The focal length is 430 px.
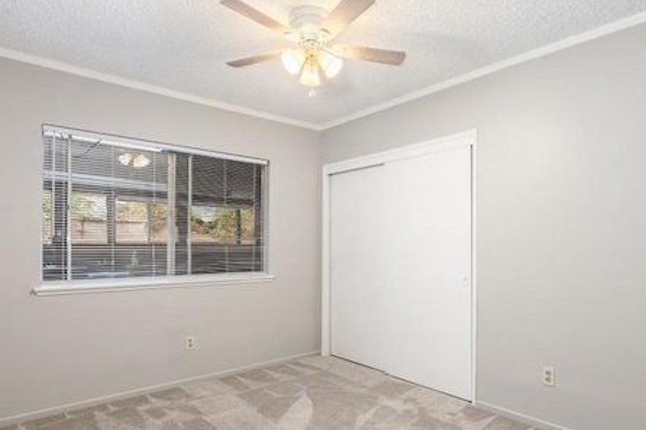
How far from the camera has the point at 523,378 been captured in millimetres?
2795

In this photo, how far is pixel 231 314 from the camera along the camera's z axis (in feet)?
13.3

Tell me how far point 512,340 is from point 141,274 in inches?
118

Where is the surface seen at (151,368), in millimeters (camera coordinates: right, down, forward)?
(-1393, 1266, 3602)

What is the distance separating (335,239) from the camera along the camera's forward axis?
4.61 metres

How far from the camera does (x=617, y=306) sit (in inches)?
92.7

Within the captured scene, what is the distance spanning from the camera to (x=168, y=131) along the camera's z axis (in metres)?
3.84

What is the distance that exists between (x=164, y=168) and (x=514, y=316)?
121 inches

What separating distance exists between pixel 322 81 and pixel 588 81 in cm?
190

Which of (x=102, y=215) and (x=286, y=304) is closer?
(x=102, y=215)

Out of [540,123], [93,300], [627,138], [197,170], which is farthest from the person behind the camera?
[197,170]

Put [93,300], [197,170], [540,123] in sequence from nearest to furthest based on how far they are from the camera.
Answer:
[540,123]
[93,300]
[197,170]

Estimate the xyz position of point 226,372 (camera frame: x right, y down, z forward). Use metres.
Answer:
(-0.87, 1.45, 3.96)

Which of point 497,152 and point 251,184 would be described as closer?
point 497,152

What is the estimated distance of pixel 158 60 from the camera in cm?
323

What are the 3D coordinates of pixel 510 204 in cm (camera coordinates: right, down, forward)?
(134, -7, 295)

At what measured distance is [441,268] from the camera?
3417mm

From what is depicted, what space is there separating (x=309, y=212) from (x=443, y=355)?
2082mm

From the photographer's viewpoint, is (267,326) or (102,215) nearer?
(102,215)

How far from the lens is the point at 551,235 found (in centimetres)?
270

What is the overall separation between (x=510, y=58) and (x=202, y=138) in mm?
2631

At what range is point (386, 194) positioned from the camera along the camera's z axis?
3.96 meters

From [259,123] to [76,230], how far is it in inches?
73.1
